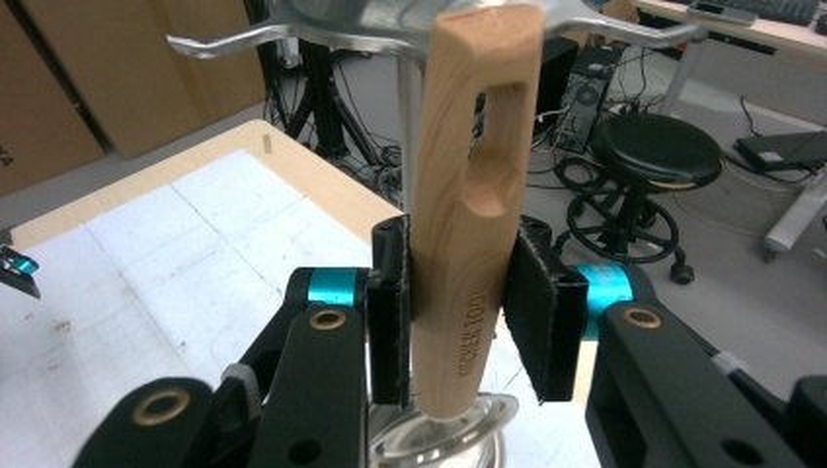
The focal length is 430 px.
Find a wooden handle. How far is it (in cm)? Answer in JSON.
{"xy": [486, 41], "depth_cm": 6.6}
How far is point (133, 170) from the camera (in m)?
1.779
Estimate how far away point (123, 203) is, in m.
0.661
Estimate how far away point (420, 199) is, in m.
0.083
